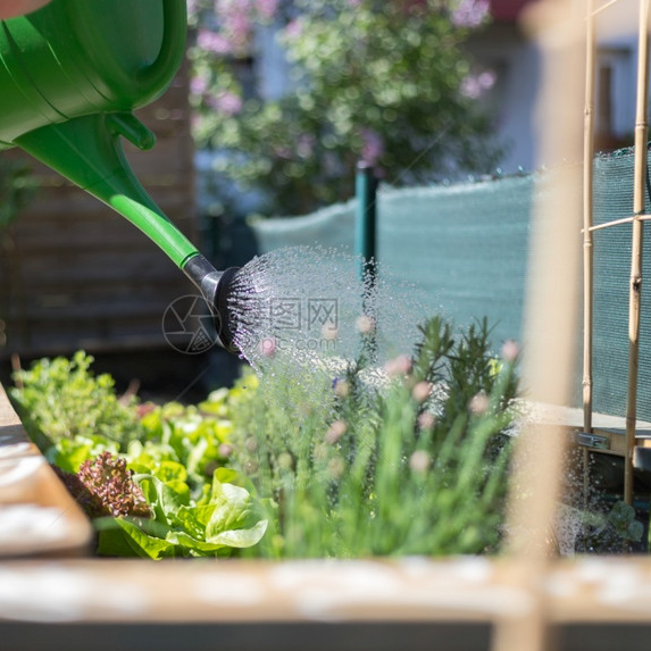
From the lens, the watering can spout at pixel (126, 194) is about 1.23 meters away.
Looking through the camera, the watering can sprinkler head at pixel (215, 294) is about 1.16 meters away.
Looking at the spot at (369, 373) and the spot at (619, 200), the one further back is the spot at (619, 200).
